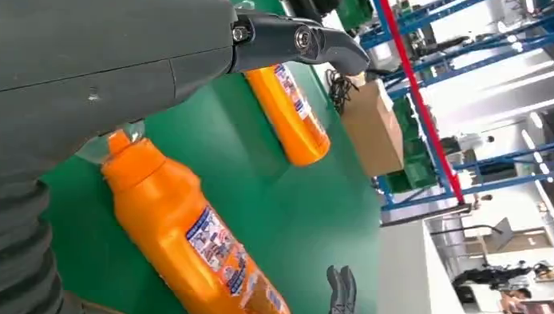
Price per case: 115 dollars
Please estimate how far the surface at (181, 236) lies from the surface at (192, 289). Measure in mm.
52 mm.

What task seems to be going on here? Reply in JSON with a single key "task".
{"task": "handling orange bottles on a green table"}

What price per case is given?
The price given is 115 dollars per case.

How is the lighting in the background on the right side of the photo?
It is very bright, with parts of the background looking washed out.

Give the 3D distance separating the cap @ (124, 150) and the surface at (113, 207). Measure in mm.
69 mm.

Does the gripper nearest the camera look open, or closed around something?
It looks closed around the neck of an orange bottle.

